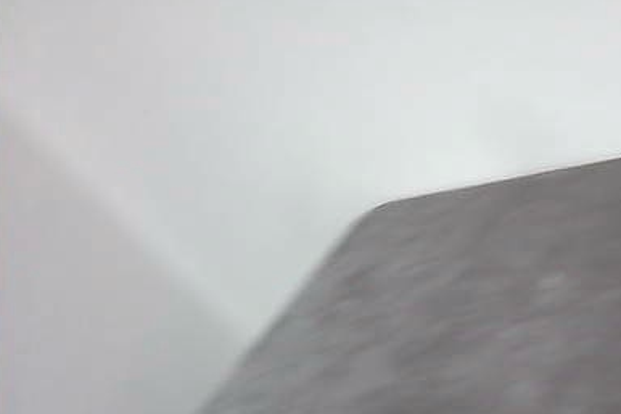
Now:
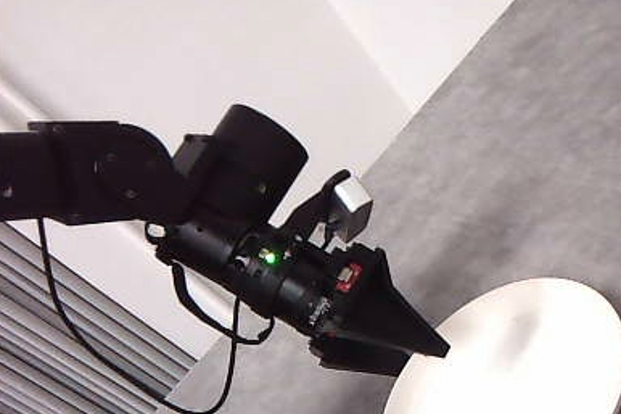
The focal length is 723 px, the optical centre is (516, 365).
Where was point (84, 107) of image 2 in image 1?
out of view
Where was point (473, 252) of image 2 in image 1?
out of view
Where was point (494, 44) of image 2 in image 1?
[320, 281]
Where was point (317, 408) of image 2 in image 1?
out of view
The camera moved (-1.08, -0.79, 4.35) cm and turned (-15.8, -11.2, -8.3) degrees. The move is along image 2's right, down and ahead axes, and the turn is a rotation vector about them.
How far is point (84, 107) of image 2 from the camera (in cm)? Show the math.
Same point in image 1: out of view, so can't triangulate
Estimated depth ≈ 119.2 cm
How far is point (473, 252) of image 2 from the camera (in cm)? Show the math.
Same point in image 1: out of view, so can't triangulate
Estimated depth ≈ 65.8 cm
